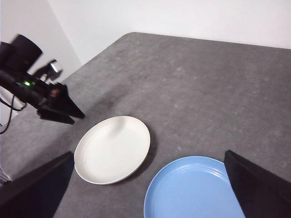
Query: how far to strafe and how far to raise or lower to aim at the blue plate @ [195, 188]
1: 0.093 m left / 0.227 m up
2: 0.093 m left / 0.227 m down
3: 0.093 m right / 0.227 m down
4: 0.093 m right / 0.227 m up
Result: 3
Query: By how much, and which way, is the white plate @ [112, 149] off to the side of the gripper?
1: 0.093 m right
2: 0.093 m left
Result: 2
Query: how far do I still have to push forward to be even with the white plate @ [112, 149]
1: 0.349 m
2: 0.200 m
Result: 1
